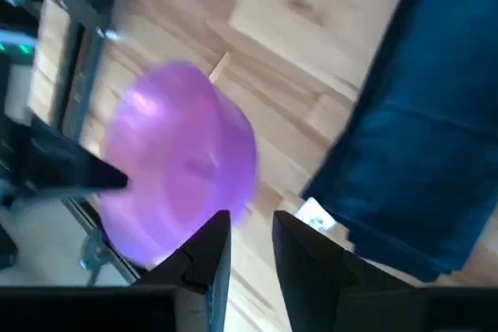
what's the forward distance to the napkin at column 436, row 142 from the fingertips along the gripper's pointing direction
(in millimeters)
160
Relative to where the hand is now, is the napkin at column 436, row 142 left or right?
right
